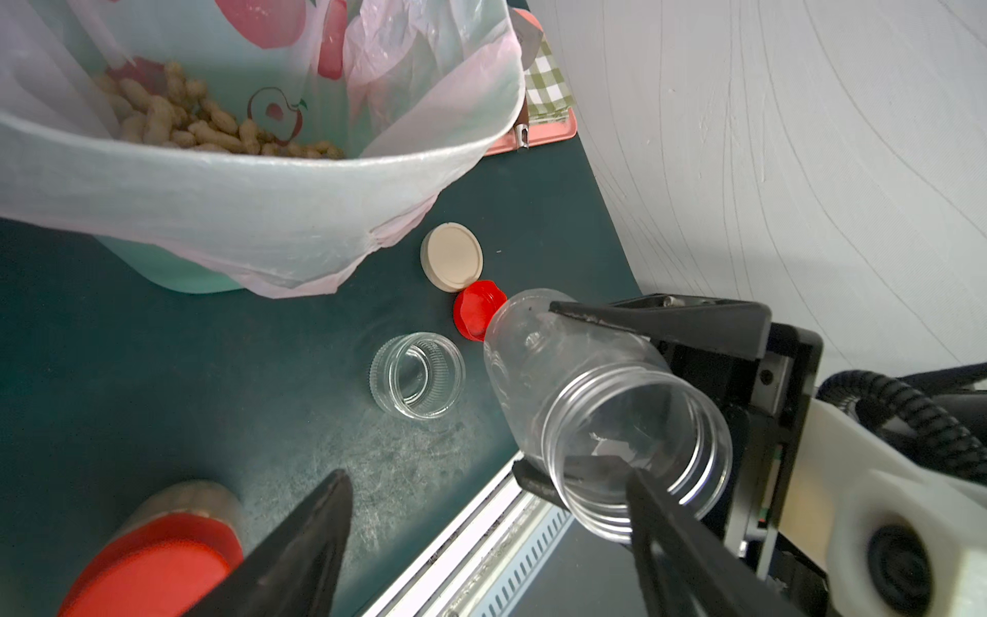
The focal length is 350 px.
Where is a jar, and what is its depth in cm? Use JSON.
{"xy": [591, 395], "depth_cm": 12.0}
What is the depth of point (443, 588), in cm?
36.5
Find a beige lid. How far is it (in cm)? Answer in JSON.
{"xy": [450, 247], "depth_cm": 42.3}
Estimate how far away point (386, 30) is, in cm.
22.0
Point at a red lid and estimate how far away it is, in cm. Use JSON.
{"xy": [481, 298], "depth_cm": 43.5}
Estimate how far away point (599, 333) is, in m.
0.151
